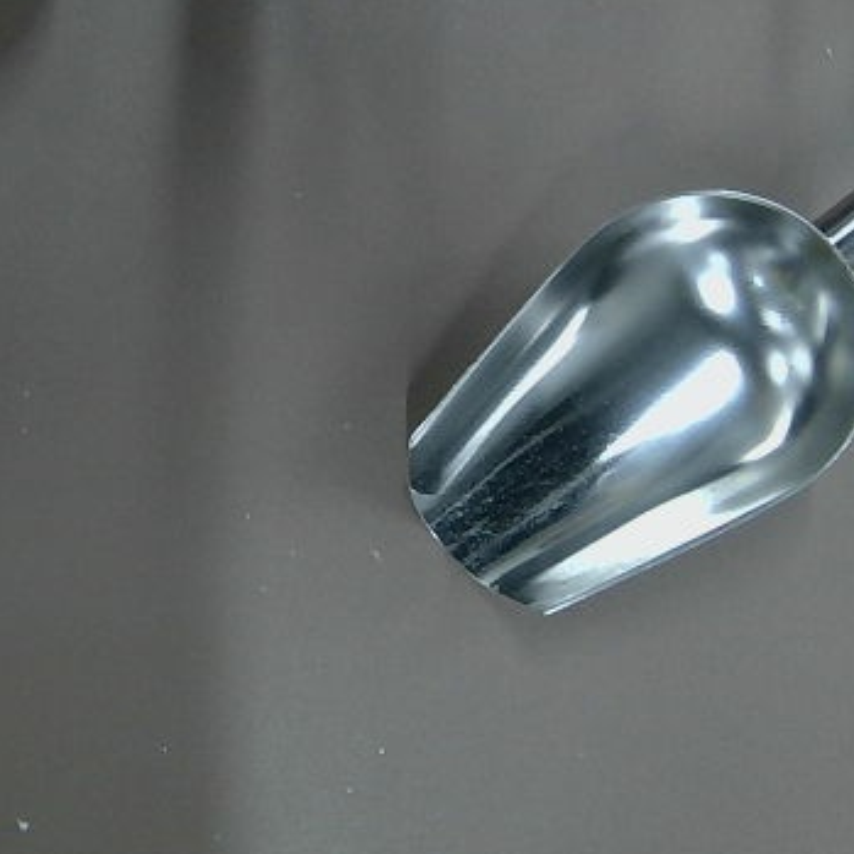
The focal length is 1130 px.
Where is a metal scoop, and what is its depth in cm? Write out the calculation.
Location: (681, 378)
Opposite edges: (715, 192), (847, 441)
Span in pixels = √((847 − 715)² + (441 − 192)²) = 282 px
Physical span ≈ 8.3 cm
Depth = focal length × physical span ÷ span in pixels = 1130 × 8.3 ÷ 282 = 33.3 cm
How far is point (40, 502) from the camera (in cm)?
37.0
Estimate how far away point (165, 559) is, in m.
0.370
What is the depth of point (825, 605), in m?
0.371
